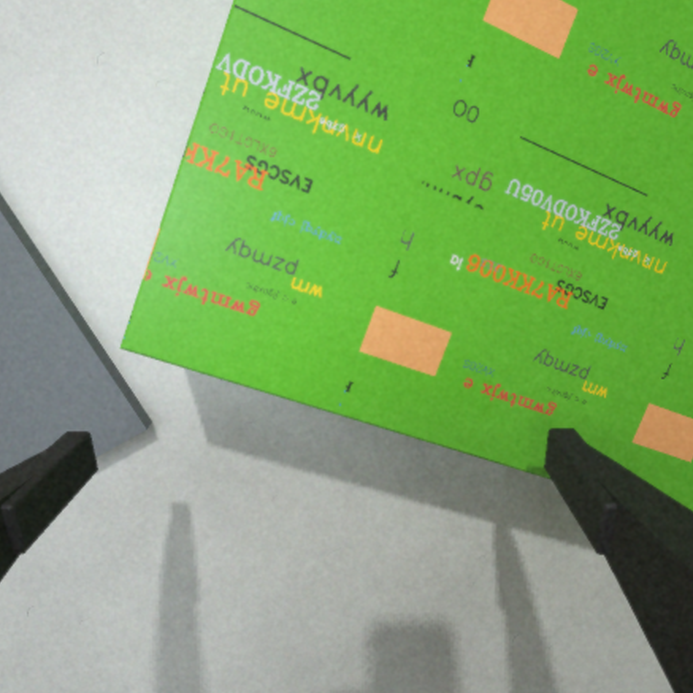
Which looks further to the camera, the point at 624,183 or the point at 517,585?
the point at 517,585

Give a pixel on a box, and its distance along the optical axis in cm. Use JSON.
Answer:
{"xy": [506, 170], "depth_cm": 11.3}

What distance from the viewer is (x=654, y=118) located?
4.53 inches

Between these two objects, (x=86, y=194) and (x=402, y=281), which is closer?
(x=402, y=281)

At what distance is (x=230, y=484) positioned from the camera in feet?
0.567

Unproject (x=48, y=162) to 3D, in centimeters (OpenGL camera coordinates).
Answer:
(-9.3, 5.8, -14.1)

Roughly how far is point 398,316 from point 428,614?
143 millimetres

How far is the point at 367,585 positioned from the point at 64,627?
0.365 feet

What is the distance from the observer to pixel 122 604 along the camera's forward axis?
178mm

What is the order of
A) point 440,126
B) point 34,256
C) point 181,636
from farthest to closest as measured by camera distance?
1. point 181,636
2. point 34,256
3. point 440,126

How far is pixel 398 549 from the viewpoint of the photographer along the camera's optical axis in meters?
0.189

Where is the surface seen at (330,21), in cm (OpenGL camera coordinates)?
(-0.4, 7.5, -10.0)

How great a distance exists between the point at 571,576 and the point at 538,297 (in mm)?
144

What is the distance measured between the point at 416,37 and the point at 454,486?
154mm

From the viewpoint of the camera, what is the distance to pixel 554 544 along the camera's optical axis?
19.8cm

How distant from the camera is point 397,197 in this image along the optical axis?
0.363 feet

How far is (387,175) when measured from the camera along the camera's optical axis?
4.30 inches

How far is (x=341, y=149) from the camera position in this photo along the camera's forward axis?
0.349 ft
